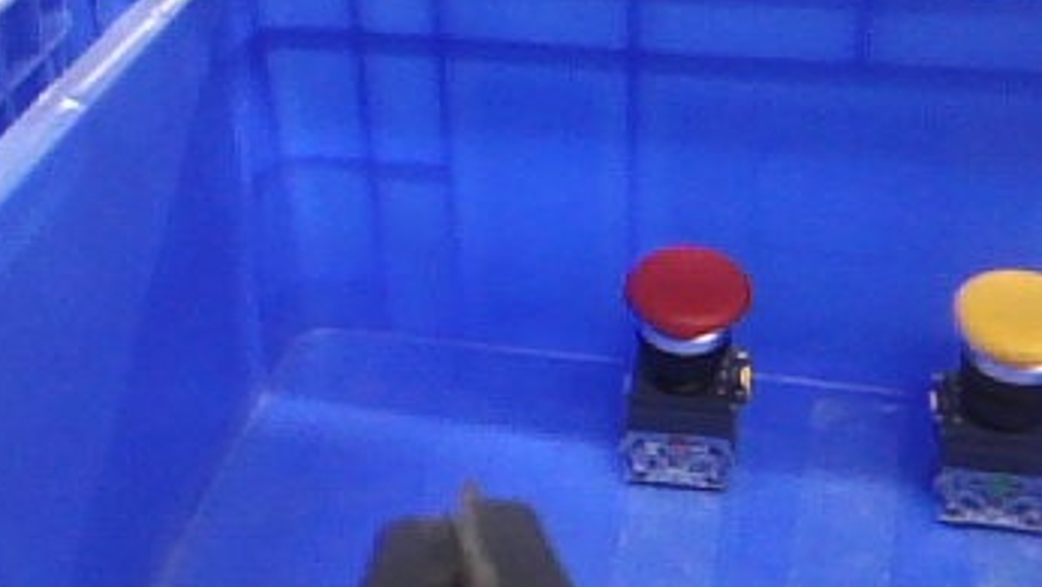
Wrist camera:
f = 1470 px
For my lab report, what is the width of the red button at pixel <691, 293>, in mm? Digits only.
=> 35
